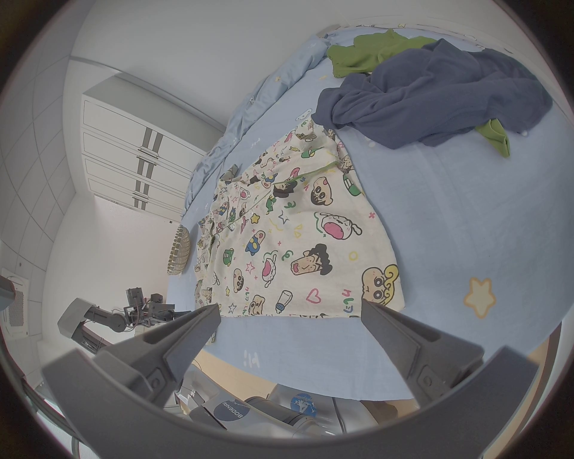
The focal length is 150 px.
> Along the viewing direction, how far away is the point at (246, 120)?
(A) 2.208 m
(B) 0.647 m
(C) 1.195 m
(B)
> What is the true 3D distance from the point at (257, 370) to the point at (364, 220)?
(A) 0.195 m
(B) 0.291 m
(B)
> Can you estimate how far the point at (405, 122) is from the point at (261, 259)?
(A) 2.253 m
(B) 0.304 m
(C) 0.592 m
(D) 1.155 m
(B)
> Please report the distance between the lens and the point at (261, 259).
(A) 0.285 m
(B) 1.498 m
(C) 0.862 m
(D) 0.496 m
(A)
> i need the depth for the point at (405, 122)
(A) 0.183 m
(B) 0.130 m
(B)
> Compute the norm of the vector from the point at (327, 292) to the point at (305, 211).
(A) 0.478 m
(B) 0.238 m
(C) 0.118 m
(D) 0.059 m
(C)
